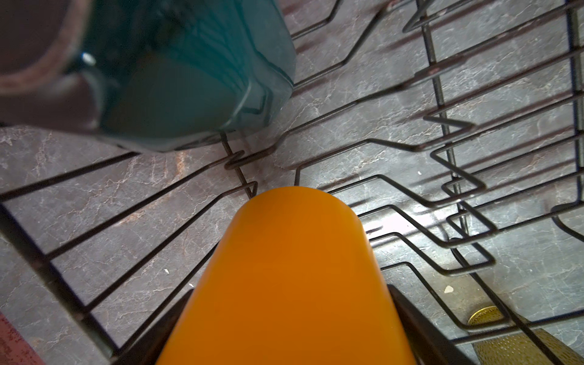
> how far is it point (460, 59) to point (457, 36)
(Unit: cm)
1.4 cm
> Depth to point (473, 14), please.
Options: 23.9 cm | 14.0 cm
14.0 cm
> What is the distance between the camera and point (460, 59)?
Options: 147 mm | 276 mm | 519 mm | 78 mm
147 mm
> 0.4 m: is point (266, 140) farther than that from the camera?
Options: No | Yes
No
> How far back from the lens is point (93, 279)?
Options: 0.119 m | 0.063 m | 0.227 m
0.227 m
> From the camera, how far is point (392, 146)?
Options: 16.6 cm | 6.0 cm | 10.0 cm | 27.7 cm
16.6 cm
